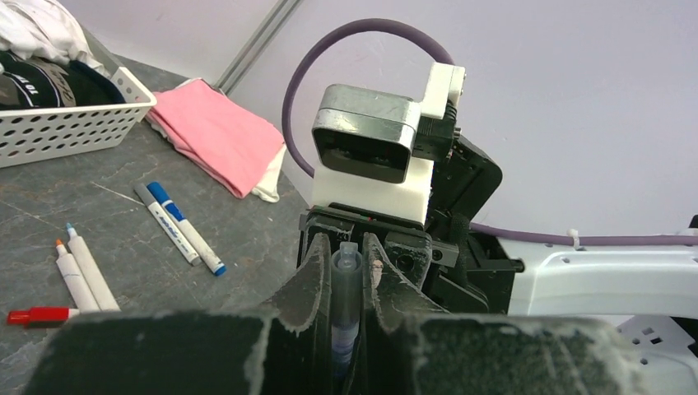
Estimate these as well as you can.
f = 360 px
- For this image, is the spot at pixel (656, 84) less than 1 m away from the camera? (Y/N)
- Y
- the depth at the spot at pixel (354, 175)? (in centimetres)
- around 17.5 cm
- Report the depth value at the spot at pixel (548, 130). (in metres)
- around 0.601 m
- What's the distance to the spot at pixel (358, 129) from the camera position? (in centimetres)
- around 14.3 cm
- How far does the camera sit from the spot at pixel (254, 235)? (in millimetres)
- around 536 mm
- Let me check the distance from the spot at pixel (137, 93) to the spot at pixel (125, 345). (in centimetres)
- around 48.7 cm
